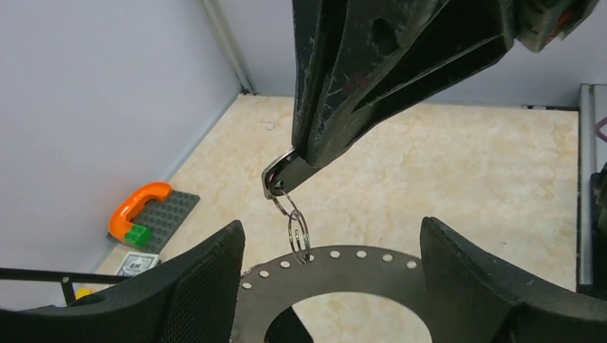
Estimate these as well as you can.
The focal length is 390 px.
range to pixel (571,203)	51 cm
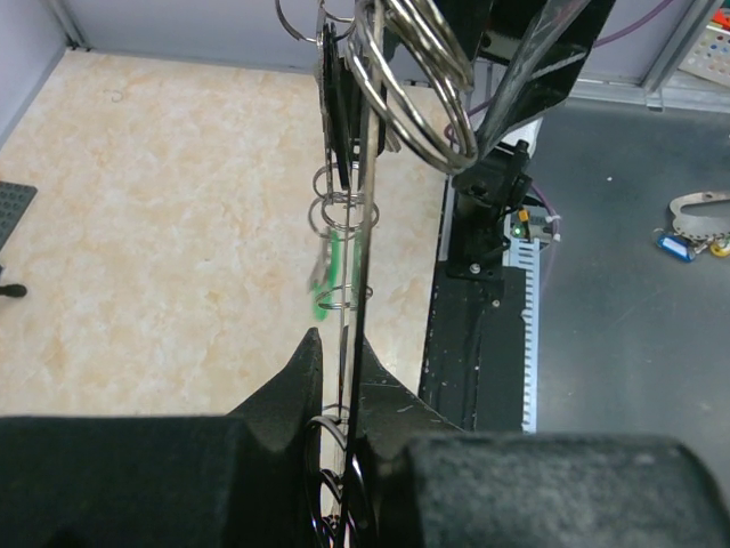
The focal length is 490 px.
range to pixel (58,240)	67 cm
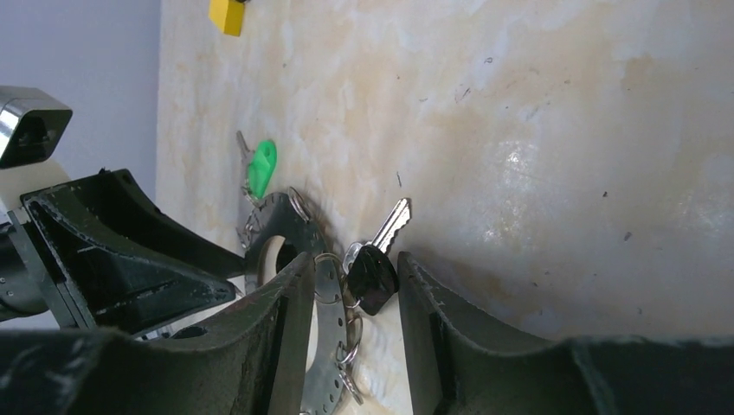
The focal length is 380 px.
range to pixel (630,26)	9 cm
